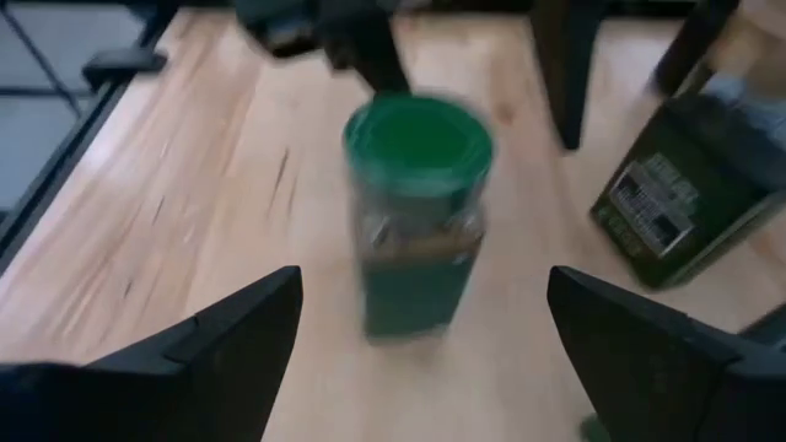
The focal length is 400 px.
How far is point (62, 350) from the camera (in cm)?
18.0
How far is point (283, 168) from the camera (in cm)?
25.4
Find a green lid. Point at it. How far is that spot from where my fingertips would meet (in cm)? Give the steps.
Where the fingertips would meet: pixel (429, 287), depth ~ 10.9 cm
Green lid: pixel (419, 141), depth ~ 12.1 cm
Forward = object depth - fingertip depth = 12.1 - 10.9 = 1.2 cm
Right of the fingertips ~ -0.2 cm
Down from the fingertips ~ -4.2 cm
Straight-line distance = sqrt(forward**2 + right**2 + down**2) = sqrt(1.2**2 + (-0.2)**2 + (-4.2)**2) = 4.4 cm
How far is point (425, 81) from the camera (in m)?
0.317
